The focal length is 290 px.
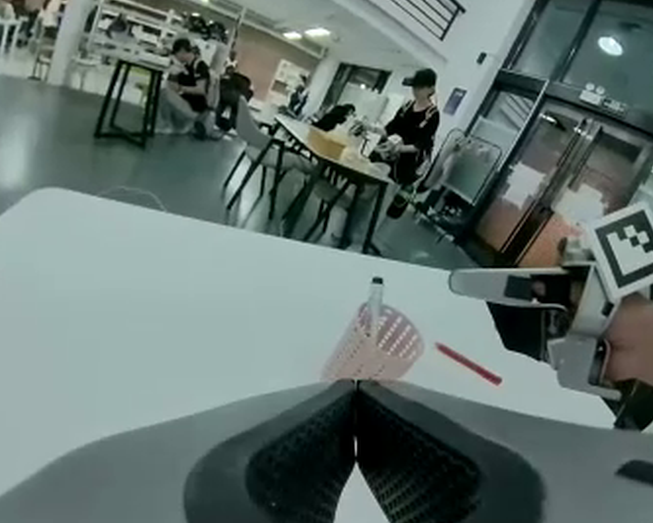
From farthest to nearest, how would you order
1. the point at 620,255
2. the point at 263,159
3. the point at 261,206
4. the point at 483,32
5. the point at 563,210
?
the point at 483,32 → the point at 563,210 → the point at 261,206 → the point at 263,159 → the point at 620,255

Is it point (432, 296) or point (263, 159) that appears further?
point (263, 159)

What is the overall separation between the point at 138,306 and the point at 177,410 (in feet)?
0.444

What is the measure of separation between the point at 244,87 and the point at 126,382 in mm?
4549

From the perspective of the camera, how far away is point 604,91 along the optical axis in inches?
95.38

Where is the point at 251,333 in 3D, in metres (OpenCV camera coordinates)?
(-0.092, 0.090, 0.363)

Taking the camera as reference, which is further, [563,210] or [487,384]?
[563,210]

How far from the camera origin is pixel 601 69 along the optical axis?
2.434m

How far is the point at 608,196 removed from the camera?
7.991ft

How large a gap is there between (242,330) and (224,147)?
361.4 centimetres

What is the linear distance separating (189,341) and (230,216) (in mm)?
1916

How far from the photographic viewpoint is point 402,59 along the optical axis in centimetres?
469.4

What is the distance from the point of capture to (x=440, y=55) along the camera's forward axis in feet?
13.696

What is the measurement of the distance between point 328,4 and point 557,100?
12.006ft

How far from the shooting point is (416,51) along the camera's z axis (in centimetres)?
405.3

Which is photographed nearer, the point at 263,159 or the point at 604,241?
the point at 604,241

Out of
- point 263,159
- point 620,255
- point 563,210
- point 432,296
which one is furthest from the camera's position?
point 563,210

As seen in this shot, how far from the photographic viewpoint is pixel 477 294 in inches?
9.88

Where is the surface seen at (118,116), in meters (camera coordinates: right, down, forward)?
(-2.317, -1.534, 2.709)

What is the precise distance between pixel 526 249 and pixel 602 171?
4.413 ft

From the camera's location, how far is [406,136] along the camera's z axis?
7.016 ft

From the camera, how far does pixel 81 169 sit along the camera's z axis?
67.36 inches

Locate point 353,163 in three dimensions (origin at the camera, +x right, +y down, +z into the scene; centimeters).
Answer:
(16.4, -60.2, 174.6)
